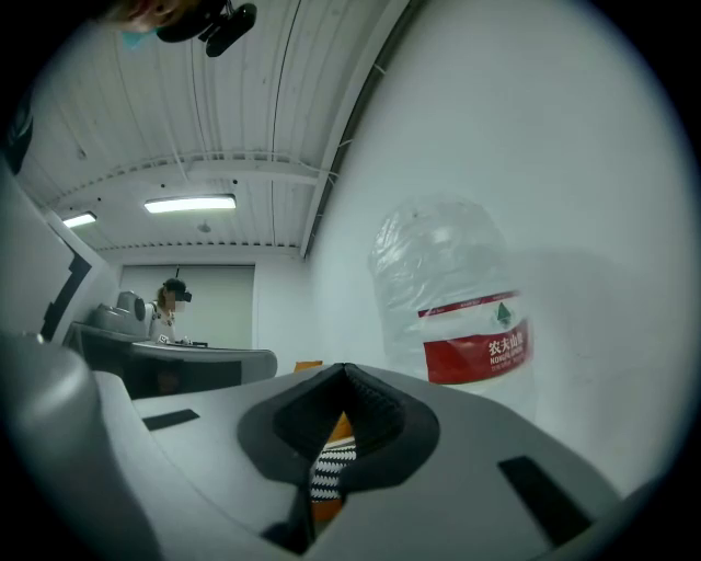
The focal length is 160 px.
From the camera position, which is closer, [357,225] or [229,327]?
[357,225]

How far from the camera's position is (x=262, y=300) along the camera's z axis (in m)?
2.808

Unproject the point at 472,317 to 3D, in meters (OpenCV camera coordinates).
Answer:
(0.149, 0.043, 0.170)

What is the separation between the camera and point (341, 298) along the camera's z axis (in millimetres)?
1477

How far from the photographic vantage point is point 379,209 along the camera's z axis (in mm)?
882

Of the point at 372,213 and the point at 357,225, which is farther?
the point at 357,225

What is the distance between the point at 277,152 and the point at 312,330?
2.650 metres

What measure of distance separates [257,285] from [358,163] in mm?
2675

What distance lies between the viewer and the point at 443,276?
20.1 cm

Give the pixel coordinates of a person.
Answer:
(170, 301)

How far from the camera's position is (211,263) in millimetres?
2758

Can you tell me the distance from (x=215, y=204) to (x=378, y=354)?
214.3 centimetres

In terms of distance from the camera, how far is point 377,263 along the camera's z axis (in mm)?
312

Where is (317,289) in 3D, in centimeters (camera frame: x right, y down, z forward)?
(-48.7, 12.5, 248.8)

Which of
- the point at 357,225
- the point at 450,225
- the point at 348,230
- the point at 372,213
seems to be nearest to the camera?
the point at 450,225

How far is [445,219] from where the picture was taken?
21.9 cm

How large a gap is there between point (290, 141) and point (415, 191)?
150.1 centimetres

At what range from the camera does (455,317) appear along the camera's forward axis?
180 mm
